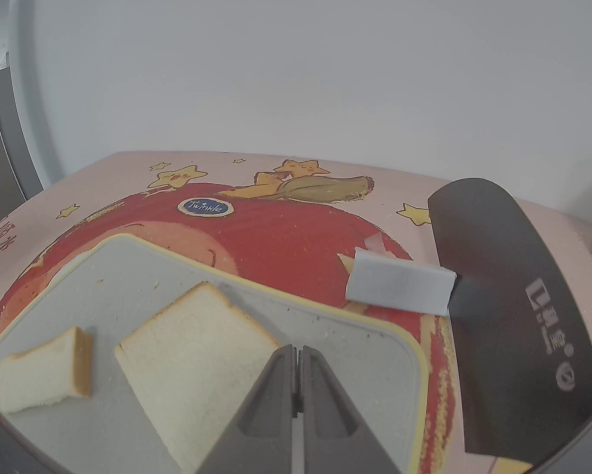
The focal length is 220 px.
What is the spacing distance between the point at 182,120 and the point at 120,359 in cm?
41.3

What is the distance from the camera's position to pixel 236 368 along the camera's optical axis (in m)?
0.089

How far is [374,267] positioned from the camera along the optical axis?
0.116 m

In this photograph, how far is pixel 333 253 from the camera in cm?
16.3

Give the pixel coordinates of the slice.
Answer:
(187, 368)

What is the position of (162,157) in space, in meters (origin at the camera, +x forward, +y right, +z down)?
(0.375, -0.256, -0.152)

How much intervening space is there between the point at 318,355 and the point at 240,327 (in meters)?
0.042

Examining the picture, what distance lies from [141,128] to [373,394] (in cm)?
57.0

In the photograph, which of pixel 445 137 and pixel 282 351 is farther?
pixel 445 137

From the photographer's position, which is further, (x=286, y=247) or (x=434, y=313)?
(x=286, y=247)

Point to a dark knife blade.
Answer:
(516, 318)

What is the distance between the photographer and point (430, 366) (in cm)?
9.2

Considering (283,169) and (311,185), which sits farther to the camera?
(283,169)

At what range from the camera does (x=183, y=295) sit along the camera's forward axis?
0.116 metres

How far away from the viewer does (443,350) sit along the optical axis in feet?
0.321

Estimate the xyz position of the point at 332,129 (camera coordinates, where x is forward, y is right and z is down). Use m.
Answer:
(0.304, 0.053, -0.157)

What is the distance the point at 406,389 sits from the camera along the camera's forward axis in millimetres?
83

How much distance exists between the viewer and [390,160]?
30.5 cm

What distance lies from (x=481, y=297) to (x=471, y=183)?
0.211 feet
